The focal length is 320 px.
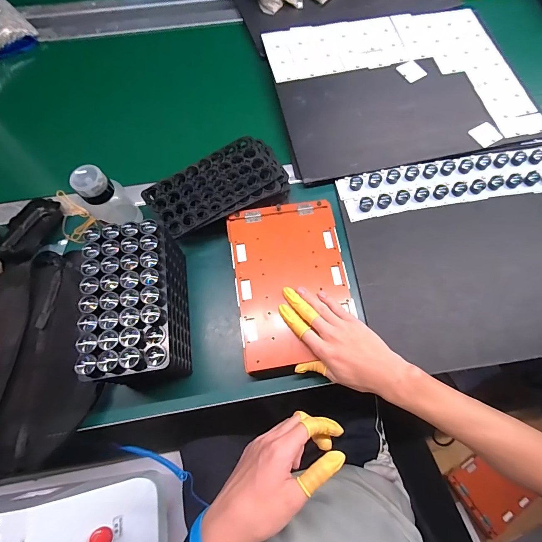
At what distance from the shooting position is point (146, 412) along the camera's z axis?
1.441ft

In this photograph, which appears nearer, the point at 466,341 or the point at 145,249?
the point at 145,249

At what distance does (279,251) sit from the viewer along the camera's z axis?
1.592 ft

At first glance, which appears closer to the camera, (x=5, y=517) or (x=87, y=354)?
(x=87, y=354)

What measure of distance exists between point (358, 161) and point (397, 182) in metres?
0.078

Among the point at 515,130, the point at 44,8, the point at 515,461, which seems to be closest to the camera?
the point at 515,461

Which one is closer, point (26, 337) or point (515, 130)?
point (26, 337)

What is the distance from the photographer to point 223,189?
0.511 metres

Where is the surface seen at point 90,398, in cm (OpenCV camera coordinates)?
(-24.1, 17.4, 43.4)

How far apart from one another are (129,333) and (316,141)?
456 millimetres

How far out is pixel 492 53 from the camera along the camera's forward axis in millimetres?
652

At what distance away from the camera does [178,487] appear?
56.7cm

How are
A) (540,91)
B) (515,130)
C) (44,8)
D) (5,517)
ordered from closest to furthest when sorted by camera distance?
(5,517), (515,130), (540,91), (44,8)

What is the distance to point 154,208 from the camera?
0.506 m

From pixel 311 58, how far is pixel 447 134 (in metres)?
0.310

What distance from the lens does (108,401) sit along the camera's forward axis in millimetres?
454

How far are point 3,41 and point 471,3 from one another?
1006 millimetres

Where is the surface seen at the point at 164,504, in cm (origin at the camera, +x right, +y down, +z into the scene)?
(-18.6, 41.7, 55.0)

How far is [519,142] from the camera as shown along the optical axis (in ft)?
1.871

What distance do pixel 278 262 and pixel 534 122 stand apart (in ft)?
1.822

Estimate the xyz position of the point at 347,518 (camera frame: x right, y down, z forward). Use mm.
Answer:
(93, 297, 356)

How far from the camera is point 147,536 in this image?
48.5cm

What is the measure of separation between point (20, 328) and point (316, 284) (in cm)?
42.2
